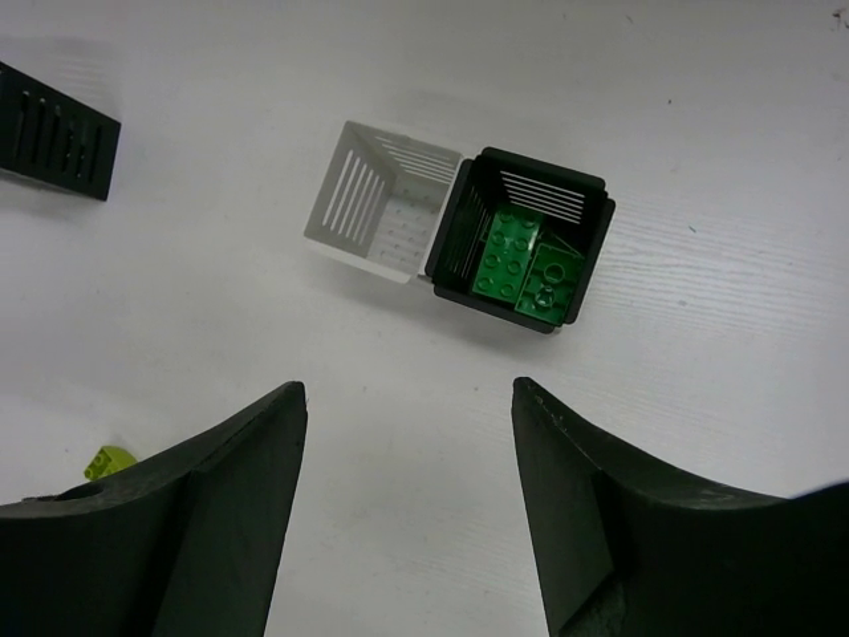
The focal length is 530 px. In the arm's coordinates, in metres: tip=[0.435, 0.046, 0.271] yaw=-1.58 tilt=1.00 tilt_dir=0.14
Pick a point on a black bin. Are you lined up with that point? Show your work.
Black bin: pixel (455, 246)
Going straight down, the gripper lands at: (499, 382)
Offset right in the image: about -0.015 m
Offset up in the image: about 0.081 m
Image right, in the arm's axes = (cos(yaw), sin(yaw)) = (cos(-1.58), sin(-1.58)) = (-0.009, -1.000)
Image up, in the arm's axes = (-sin(yaw), cos(yaw)) = (1.000, -0.009)
Move = offset right * image right + offset up * image up = -0.015 * (-0.009, -1.000) + 0.081 * (1.000, -0.009) = (0.081, 0.014) m
New position = tip + move = (0.435, 0.046) + (0.081, 0.014) = (0.516, 0.060) m
Distance to move = sqrt(0.081^2 + 0.014^2) = 0.082 m
Lined up (within 0.02 m)? 0.082 >= 0.02, so no
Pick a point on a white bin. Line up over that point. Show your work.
White bin: pixel (348, 199)
Going straight down, the gripper lands at: (499, 382)
Offset right in the image: about -0.088 m
Offset up in the image: about 0.120 m
Image right, in the arm's axes = (cos(yaw), sin(yaw)) = (cos(-1.58), sin(-1.58)) = (-0.009, -1.000)
Image up, in the arm's axes = (-sin(yaw), cos(yaw)) = (1.000, -0.009)
Move = offset right * image right + offset up * image up = -0.088 * (-0.009, -1.000) + 0.120 * (1.000, -0.009) = (0.121, 0.087) m
New position = tip + move = (0.435, 0.046) + (0.121, 0.087) = (0.556, 0.133) m
Distance to move = sqrt(0.121^2 + 0.087^2) = 0.149 m
Lined up before the move (within 0.02 m)? 0.149 >= 0.02, so no
